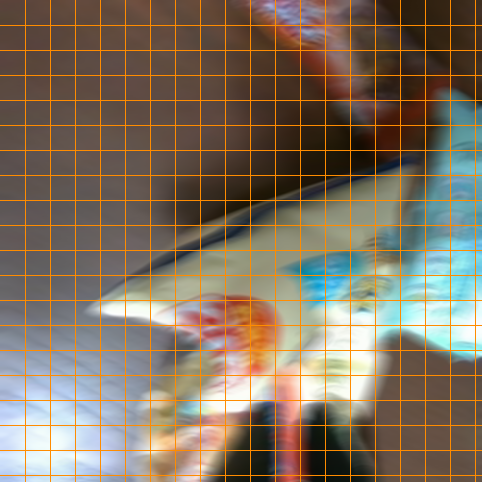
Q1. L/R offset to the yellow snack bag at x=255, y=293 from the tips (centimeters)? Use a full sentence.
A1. The lateral shift required before the jaws line up with the yellow snack bag at x=255, y=293 is 1.0 cm left.

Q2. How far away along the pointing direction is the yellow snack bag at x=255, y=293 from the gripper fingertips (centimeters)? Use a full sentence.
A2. The fingertips would draw even with the yellow snack bag at x=255, y=293 after a forward move of 6.7 cm.

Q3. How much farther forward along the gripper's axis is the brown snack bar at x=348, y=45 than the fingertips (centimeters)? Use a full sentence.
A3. Moving straight along its axis, the tool tip reaches the level of the brown snack bar at x=348, y=45 after 15.1 cm.

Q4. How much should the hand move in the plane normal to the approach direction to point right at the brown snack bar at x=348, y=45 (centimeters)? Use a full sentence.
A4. Depth aside, aligning with the brown snack bar at x=348, y=45 needs a move of 2.7 cm right and 6.7 cm up.

